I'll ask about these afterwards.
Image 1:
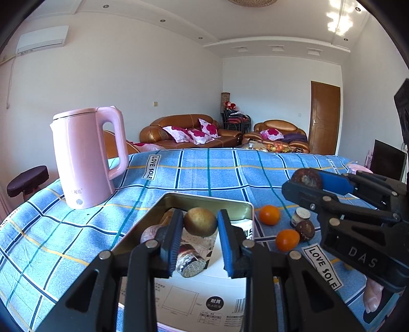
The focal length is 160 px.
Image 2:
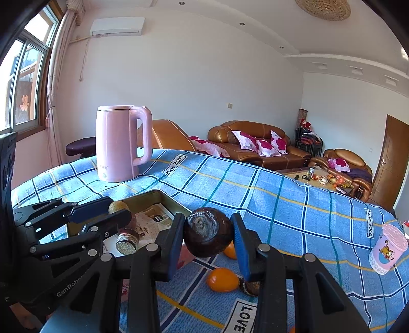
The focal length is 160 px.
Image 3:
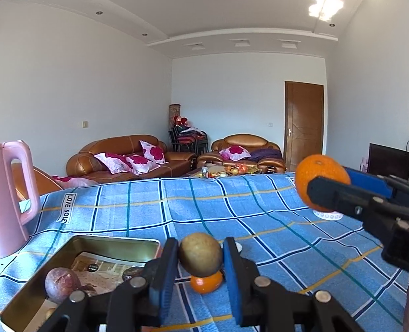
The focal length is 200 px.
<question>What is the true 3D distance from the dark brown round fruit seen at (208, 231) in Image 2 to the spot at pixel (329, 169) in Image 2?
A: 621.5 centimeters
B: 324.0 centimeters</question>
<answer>B</answer>
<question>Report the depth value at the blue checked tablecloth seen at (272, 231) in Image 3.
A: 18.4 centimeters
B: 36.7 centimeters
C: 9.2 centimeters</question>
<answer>B</answer>
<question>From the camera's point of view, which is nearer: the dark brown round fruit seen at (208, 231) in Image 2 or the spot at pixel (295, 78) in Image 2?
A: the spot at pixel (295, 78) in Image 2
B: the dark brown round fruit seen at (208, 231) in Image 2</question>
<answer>B</answer>
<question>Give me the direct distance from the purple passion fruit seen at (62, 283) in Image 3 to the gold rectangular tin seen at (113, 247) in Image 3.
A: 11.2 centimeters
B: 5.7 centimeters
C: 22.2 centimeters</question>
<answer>A</answer>
